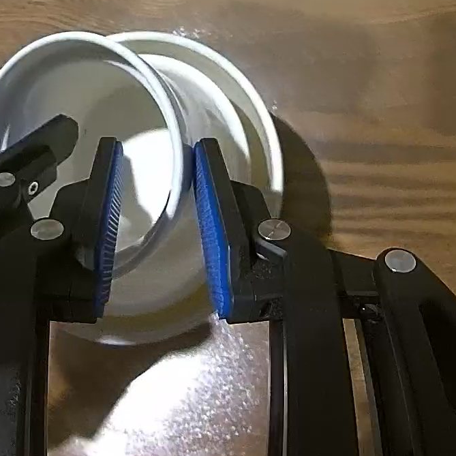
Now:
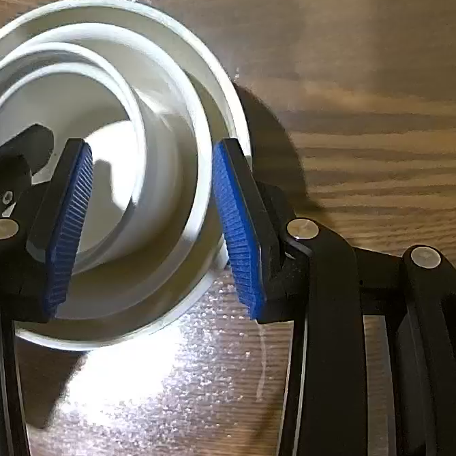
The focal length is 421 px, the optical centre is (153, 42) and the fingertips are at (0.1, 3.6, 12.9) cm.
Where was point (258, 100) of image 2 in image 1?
[292, 130]
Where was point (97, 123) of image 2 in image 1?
[135, 128]
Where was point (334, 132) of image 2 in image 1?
[359, 161]
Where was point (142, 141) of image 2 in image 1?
[178, 151]
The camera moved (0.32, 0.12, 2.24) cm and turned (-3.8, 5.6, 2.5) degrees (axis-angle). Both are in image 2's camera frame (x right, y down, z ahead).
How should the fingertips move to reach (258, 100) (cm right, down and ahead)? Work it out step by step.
Same point in image 1: (292, 130)
Lens distortion: small
With the camera's turn undone = (292, 130) rotated by (3.8, -5.6, -2.5) degrees = (249, 94)
Parallax in x = 249 − 258 = -9 px, too small to triangulate
Depth ≈ 19.8 cm
Right of the camera ≈ 5.1 cm
Down from the camera ≈ 2.8 cm
Offset = (right, down, depth) − fingertips = (5.1, 2.8, 19.8) − (0.1, 3.6, 12.9) = (5.0, -0.8, 6.9) cm
Would closing now pinch that exact spot? no
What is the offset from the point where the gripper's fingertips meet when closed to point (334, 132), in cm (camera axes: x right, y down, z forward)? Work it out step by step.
Same point in image 1: (359, 161)
Lens distortion: too large to triangulate
Depth ≈ 18.1 cm
Right of the camera ≈ 8.4 cm
Down from the camera ≈ 4.2 cm
Offset = (right, down, depth) − fingertips = (8.4, 4.2, 18.1) − (0.1, 3.6, 12.9) = (8.3, 0.6, 5.2) cm
Would closing now pinch that exact spot? no
